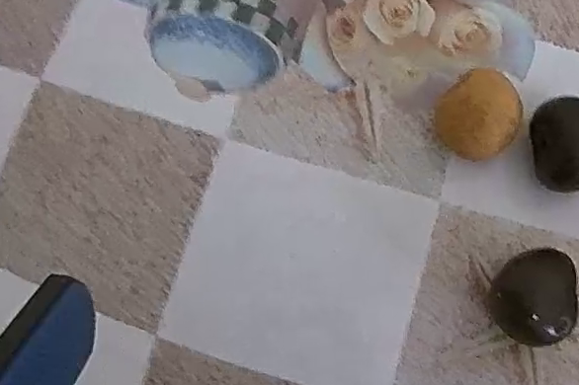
- Compared with the left side of the image, does the right side show more or less of the small brown fruit at 480,109?
[1] more
[2] less
- [1] more
- If this photo were printed on thin paper, held up to a light and viewed from the back, on which side would the small brown fruit at 480,109 be: left or right?
[1] left
[2] right
- [1] left
